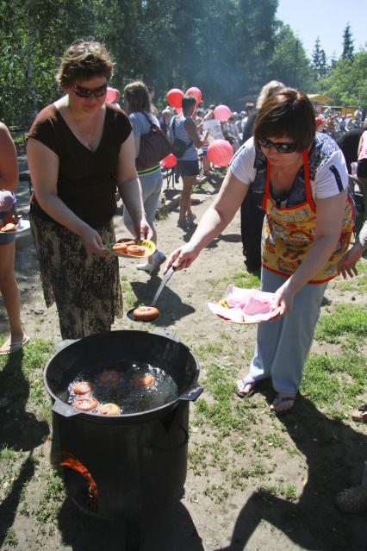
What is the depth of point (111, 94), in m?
7.410
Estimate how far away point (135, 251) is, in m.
2.545
